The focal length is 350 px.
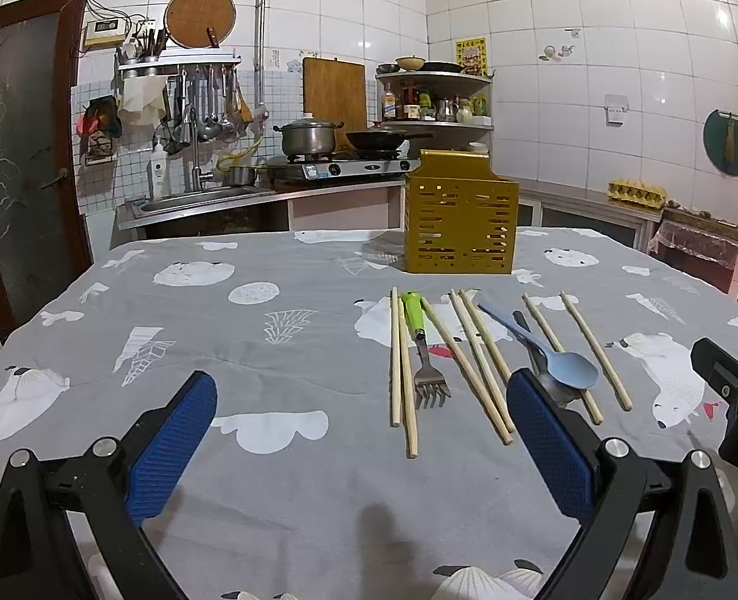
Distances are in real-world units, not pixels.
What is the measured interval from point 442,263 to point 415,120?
186.6cm

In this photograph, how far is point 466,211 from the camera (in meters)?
0.446

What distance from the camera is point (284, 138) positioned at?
1432 mm

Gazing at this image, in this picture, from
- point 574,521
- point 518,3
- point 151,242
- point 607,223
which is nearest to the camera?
point 574,521

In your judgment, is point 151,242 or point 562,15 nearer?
point 151,242

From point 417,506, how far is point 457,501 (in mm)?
22

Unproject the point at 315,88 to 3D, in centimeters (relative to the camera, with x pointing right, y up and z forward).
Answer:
(-29.2, 116.9, 168.8)

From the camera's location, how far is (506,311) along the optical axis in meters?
0.370

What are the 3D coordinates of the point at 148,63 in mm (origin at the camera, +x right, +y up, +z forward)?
(-951, 1002, 1039)

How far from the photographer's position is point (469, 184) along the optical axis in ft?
1.413

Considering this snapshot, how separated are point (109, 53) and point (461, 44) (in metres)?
2.178

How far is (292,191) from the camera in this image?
1235mm

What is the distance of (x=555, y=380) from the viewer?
0.830 feet

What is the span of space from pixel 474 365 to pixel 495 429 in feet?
0.244

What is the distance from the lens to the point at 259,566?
126 mm

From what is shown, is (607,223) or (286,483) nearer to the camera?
(286,483)

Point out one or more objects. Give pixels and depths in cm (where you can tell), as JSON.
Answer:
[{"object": "desk", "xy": [268, 369], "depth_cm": 27.4}, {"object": "pot", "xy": [307, 136], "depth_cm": 140.1}, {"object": "metal spoon", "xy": [551, 389]}, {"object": "pan", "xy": [377, 139], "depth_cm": 162.6}]

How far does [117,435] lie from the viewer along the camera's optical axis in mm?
184
